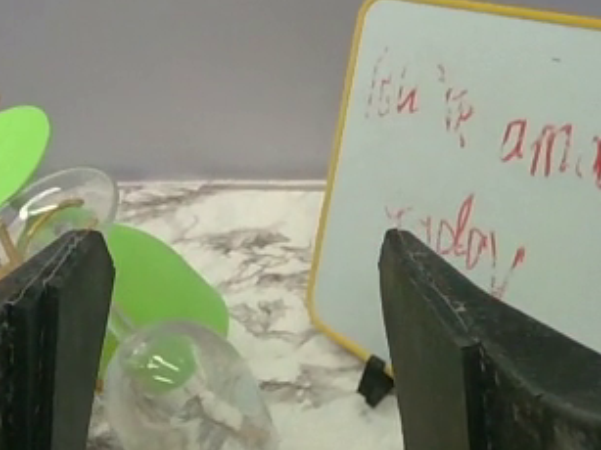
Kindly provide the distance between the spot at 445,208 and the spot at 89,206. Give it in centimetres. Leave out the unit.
30.7
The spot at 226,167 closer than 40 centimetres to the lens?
no
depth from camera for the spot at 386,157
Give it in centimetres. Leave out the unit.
58.1
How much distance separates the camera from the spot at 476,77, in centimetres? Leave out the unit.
51.5
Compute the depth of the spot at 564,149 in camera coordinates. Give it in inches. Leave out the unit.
18.6
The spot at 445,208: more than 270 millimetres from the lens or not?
yes
